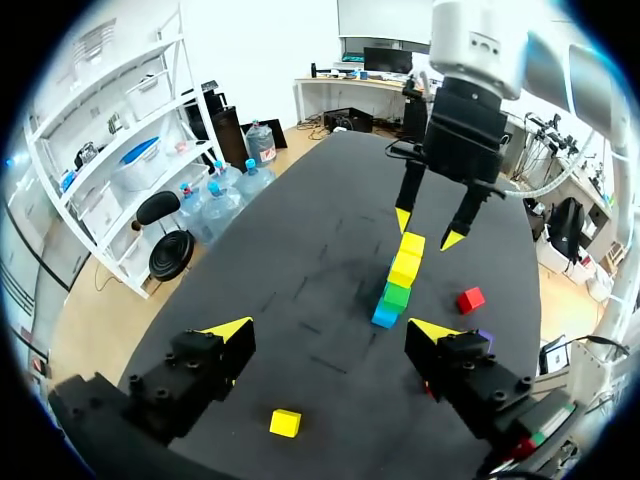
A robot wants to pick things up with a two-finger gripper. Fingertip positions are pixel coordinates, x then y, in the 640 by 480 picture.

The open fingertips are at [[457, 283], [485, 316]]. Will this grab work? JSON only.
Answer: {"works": true}

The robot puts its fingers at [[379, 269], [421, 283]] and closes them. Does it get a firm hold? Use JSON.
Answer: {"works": true}

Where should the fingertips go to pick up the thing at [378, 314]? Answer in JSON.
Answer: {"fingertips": [[381, 268], [420, 279]]}

